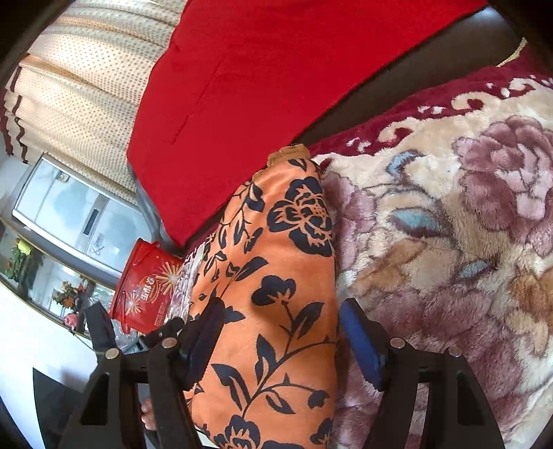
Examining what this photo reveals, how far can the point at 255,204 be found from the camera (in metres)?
0.186

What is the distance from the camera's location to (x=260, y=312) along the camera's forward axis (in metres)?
0.130

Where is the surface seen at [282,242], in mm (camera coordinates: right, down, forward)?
(2, 0, 148)

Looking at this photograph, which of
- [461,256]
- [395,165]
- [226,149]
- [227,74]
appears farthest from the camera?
[226,149]

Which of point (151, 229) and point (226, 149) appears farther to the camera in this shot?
point (151, 229)

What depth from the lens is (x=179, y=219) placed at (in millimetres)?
632

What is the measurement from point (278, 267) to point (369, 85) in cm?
25.7

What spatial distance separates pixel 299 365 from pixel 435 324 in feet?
0.267

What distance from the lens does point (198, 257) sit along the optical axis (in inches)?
19.13

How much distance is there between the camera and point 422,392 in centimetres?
7.5

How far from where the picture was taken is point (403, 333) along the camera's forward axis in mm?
102

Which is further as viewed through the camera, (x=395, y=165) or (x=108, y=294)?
(x=108, y=294)

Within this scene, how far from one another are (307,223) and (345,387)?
12.0 cm

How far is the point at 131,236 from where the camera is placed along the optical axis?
108.1 centimetres

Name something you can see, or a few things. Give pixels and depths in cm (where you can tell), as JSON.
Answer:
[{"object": "glass cabinet", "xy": [68, 207]}, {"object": "curtain", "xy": [79, 86]}, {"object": "red tub", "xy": [145, 294], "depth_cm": 56.9}, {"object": "garment", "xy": [277, 275], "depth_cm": 13.7}]

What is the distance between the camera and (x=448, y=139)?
0.120 m

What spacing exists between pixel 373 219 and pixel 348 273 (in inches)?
1.86

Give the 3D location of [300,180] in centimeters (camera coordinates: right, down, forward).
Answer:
(1.8, -5.2, 17.2)
